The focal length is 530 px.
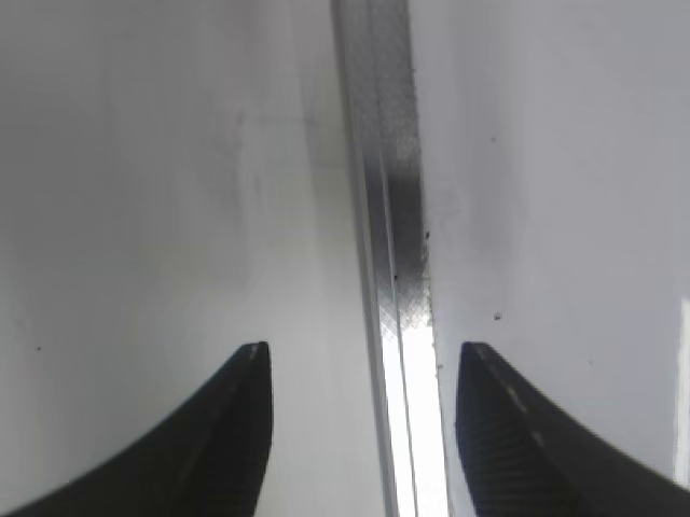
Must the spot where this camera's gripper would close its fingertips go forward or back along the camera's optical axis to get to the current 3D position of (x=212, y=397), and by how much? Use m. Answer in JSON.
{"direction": "back", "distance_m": 0.029}

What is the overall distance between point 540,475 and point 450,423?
103mm

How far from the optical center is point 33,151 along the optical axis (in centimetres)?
15.3

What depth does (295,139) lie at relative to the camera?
0.516 feet

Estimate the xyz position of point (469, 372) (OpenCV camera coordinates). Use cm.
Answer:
(2.5, 2.6, 10.6)

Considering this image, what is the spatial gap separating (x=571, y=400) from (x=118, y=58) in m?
0.172

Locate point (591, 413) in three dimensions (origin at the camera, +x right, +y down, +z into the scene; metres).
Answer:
(0.079, 0.055, 0.172)

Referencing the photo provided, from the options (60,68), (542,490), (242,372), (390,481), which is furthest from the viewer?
(390,481)

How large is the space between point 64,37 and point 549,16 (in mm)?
136

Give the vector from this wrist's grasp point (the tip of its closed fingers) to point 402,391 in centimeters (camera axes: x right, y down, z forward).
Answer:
(1.6, 1.6, 4.9)

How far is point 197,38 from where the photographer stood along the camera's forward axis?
0.151 m

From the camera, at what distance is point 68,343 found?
0.163 m

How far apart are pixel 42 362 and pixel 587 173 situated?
17.4 centimetres

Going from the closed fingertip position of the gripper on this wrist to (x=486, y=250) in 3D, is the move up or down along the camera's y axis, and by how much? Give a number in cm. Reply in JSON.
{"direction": "up", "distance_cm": 2.9}

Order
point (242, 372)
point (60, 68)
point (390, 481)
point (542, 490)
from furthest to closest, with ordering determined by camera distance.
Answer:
1. point (390, 481)
2. point (60, 68)
3. point (242, 372)
4. point (542, 490)

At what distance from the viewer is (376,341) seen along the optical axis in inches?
6.61

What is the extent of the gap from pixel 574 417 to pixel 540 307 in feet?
0.129

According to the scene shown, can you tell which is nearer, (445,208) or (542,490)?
(542,490)

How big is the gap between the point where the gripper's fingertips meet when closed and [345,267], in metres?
0.050

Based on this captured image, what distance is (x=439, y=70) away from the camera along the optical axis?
0.497ft

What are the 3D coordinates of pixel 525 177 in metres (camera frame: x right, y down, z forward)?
(0.053, -0.019, 0.157)

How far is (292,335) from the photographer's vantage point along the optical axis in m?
0.167

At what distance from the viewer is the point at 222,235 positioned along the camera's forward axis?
0.161 metres

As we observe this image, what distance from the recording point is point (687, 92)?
6.14 inches

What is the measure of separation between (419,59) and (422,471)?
0.421 ft

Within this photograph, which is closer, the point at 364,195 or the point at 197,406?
the point at 197,406
